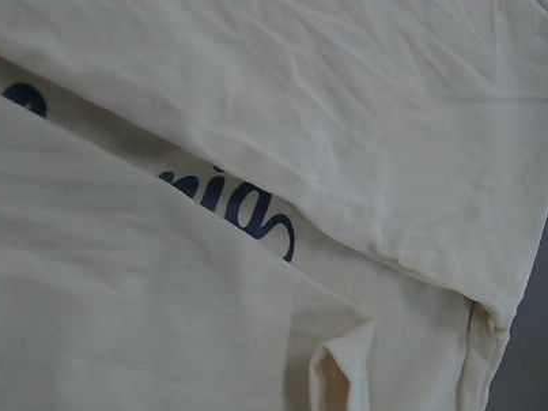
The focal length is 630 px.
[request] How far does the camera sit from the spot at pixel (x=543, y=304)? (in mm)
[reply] 308 millimetres.
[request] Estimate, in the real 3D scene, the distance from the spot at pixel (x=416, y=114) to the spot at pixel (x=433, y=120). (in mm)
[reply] 9 millimetres.
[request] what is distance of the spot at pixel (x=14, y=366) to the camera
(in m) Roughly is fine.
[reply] 0.18 metres.
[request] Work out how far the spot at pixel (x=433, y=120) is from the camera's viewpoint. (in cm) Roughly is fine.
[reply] 26 centimetres.
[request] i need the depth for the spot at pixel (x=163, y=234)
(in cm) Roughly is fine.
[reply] 20 centimetres.
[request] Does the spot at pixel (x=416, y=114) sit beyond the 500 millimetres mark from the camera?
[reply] No.
